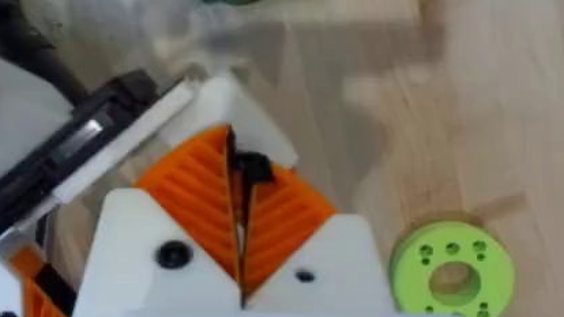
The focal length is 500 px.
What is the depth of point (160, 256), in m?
0.138
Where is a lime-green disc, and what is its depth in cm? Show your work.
Location: (448, 242)
Endpoints: (392, 255), (513, 290)
Apparent size = sqrt((513 - 392)^2 + (290 - 255)^2) = 126 px
True size ≈ 9.1 cm
Distance = focal length * true size / apparent size = 500 * 9.1 / 126 = 36.1 cm
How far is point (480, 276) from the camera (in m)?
0.375
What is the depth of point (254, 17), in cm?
37.4
